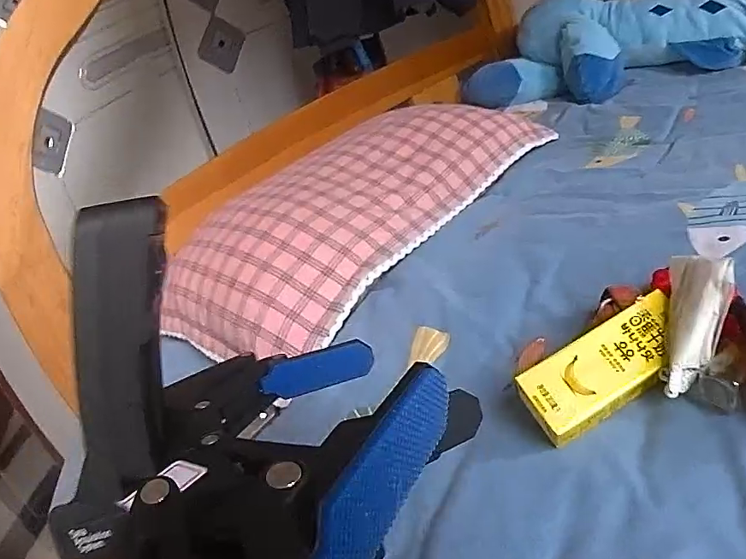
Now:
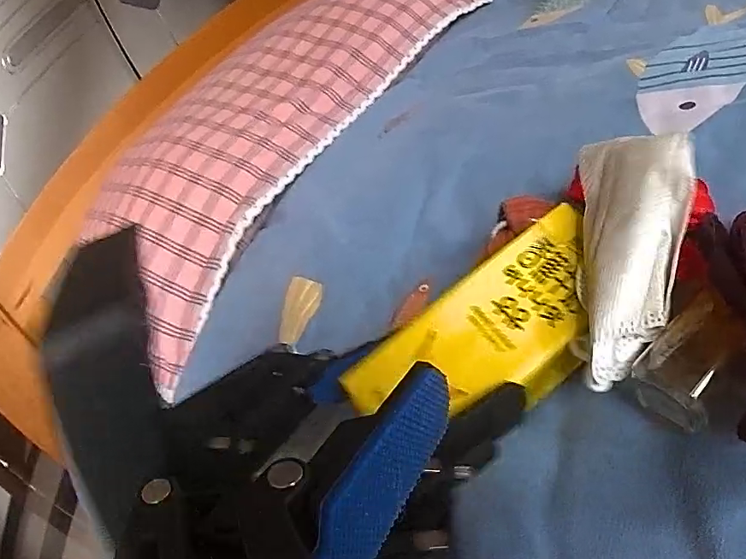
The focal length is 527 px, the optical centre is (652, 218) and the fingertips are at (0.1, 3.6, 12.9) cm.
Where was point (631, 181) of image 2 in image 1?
[703, 275]
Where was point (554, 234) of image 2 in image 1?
[651, 308]
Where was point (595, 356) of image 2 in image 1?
[671, 379]
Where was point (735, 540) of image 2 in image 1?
out of view
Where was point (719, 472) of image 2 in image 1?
out of view
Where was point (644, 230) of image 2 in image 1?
[704, 310]
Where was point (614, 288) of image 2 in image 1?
[685, 342]
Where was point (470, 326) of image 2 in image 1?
[599, 356]
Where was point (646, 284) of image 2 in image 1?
[702, 341]
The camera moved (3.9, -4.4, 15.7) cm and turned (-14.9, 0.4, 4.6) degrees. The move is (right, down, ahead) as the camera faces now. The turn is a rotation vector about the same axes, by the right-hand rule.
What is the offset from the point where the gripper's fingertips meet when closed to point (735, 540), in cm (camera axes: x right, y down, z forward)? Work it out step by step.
Match in image 1: out of view, so can't triangulate
Estimated depth ≈ 14.9 cm
Right of the camera ≈ 2.7 cm
Down from the camera ≈ 10.6 cm
Offset = (right, down, depth) − fingertips = (2.7, 10.6, 14.9) − (0.1, 3.6, 12.9) = (2.6, 7.0, 2.0) cm
Between the fingers? no
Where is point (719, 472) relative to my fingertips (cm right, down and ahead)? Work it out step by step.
Match in image 1: out of view, so can't triangulate
Estimated depth ≈ 16.9 cm
Right of the camera ≈ 2.4 cm
Down from the camera ≈ 8.9 cm
Offset = (right, down, depth) − fingertips = (2.4, 8.9, 16.9) − (0.1, 3.6, 12.9) = (2.3, 5.3, 4.0) cm
Between the fingers? no
